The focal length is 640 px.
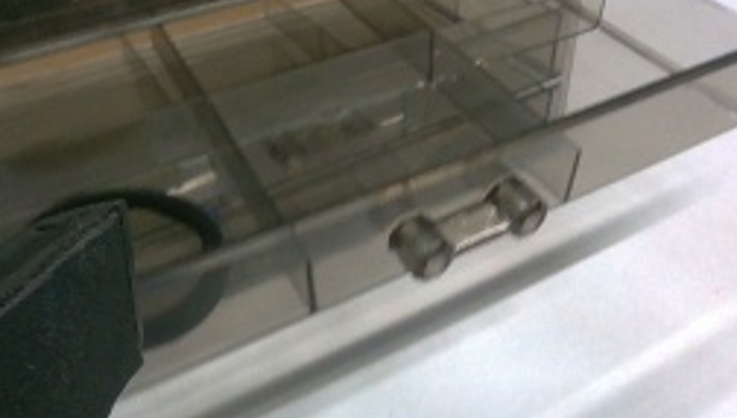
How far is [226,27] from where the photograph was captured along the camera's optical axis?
188 mm

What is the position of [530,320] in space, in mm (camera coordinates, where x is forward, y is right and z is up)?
(220, 57, -39)

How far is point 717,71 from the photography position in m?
0.157

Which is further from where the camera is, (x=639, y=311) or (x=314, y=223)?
(x=639, y=311)

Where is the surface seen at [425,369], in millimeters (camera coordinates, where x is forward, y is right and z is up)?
(207, 19, -52)

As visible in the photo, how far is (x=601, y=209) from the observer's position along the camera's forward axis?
25.9 centimetres

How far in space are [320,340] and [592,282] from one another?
10.1 cm

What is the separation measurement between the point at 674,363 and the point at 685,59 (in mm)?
98

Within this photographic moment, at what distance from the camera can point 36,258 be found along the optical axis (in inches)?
2.82

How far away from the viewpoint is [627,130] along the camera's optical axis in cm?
15.4

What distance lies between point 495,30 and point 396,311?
0.102 meters

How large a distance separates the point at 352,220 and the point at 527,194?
0.135 feet

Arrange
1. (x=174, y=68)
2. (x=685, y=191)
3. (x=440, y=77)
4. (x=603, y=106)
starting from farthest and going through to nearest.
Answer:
(x=685, y=191) > (x=440, y=77) > (x=174, y=68) > (x=603, y=106)

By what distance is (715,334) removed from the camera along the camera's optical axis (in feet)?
0.692

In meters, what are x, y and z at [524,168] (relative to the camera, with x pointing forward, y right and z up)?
(0.142, 0.035, 0.009)

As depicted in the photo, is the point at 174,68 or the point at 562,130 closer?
the point at 562,130

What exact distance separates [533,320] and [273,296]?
0.121 metres

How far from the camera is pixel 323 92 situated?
0.612 ft

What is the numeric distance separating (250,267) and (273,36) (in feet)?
0.327

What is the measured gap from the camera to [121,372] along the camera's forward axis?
0.084 m

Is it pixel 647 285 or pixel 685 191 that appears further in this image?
pixel 685 191

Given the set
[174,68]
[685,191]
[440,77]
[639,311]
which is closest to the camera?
[174,68]

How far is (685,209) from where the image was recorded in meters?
0.257
